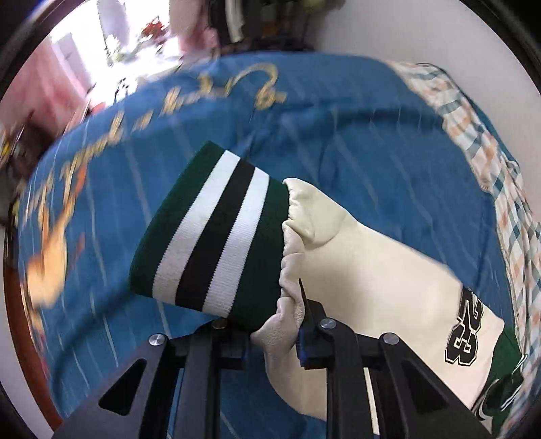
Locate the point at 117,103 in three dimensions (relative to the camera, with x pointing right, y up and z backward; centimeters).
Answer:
(-20.9, 16.9, -18.2)

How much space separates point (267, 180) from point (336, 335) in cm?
8.0

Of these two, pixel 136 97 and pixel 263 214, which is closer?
pixel 263 214

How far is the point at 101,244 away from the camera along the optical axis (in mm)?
139

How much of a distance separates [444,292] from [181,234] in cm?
24.9

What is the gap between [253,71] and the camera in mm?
211

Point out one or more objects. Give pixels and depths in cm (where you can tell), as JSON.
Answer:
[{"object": "striped cuff", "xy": [206, 233], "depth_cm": 7.7}, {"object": "blue bedspread", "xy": [355, 135]}, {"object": "checked cloth", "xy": [507, 189]}]

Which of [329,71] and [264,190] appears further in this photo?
[329,71]

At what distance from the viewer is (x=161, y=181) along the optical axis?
16.5 cm

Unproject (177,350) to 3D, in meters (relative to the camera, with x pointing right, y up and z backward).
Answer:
(-0.035, -0.044, -0.061)

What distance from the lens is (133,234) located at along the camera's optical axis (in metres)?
0.15

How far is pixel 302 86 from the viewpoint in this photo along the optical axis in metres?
0.21

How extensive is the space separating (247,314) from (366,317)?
0.12m

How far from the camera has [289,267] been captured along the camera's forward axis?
0.286 feet

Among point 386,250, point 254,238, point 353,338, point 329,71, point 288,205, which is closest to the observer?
point 353,338

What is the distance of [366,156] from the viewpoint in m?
0.20

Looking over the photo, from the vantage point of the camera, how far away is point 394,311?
151 millimetres
